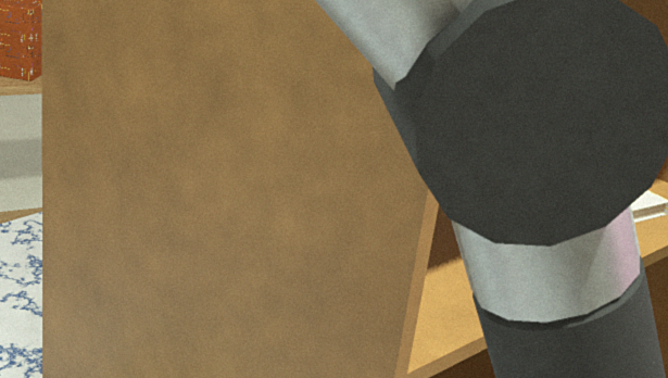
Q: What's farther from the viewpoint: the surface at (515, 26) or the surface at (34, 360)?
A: surface at (34, 360)
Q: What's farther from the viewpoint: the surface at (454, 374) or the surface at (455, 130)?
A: surface at (454, 374)
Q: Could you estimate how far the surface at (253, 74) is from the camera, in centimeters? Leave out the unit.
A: 45.7
